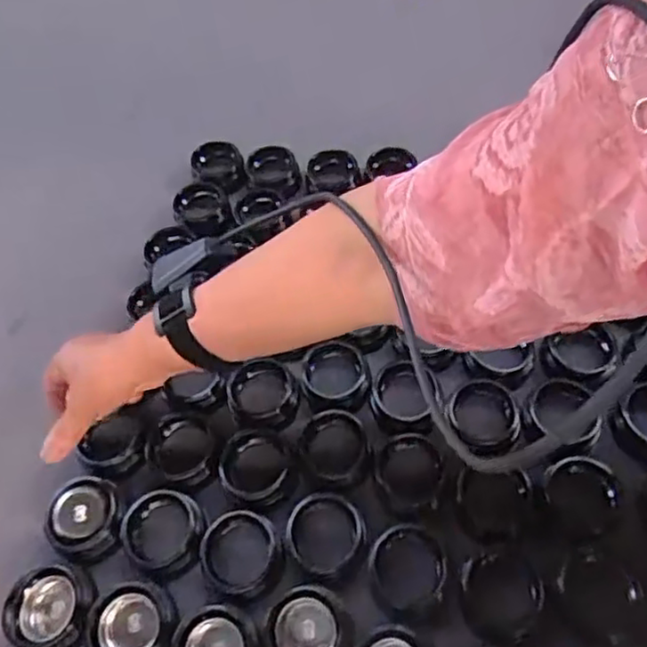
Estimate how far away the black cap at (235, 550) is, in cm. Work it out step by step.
Opposite edges: (242, 511), (242, 600)
True size: about 7.3 cm
Size in the image = 600 - 511 = 89 px
Focal length: about 650 px
Depth = focal length * true size / size in the image = 650 * 7.3 / 89 = 53.3 cm
